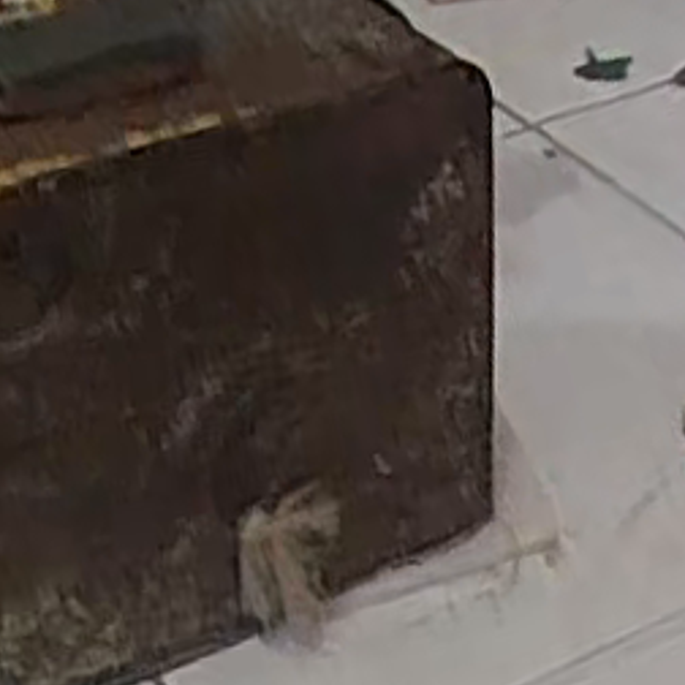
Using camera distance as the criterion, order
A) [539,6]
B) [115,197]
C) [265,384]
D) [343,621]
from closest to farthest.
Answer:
[115,197]
[265,384]
[343,621]
[539,6]

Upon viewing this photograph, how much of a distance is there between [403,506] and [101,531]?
0.436ft

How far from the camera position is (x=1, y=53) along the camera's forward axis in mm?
595

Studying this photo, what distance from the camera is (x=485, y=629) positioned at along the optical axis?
28.19 inches

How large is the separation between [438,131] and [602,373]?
26.7 cm

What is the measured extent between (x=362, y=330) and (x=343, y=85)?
0.099 m

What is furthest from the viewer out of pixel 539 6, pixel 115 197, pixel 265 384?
pixel 539 6

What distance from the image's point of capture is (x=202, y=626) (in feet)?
2.251

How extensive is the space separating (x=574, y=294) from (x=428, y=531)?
0.780 feet

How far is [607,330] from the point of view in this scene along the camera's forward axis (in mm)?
896

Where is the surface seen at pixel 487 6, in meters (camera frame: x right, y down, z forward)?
(0.107, -0.246, 1.218)

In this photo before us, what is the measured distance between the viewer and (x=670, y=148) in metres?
1.104

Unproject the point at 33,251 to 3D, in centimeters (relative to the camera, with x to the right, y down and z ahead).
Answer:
(-10.4, -3.1, 56.9)

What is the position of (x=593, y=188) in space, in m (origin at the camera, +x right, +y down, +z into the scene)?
(0.159, -0.097, 1.052)

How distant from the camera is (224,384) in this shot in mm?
629

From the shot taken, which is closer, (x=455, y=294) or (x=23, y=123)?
(x=23, y=123)

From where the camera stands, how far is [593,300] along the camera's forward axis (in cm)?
92.0

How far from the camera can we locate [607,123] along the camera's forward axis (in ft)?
3.626

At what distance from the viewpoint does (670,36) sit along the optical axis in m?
1.203

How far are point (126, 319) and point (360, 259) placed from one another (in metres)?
0.092

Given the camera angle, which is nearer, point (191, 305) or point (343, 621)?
point (191, 305)

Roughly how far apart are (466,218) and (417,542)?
0.505 ft
